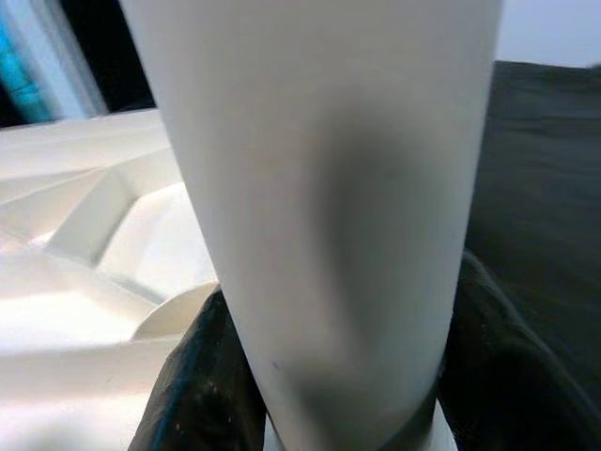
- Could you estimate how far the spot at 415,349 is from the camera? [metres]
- around 0.055 meters
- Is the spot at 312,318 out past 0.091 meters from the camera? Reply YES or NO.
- NO
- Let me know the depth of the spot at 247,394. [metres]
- around 0.062 meters
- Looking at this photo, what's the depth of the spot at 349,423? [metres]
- around 0.059 meters
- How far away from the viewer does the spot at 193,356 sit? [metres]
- around 0.062 meters
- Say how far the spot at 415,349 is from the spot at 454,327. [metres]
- around 0.013 meters
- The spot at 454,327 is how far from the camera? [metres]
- around 0.064 meters
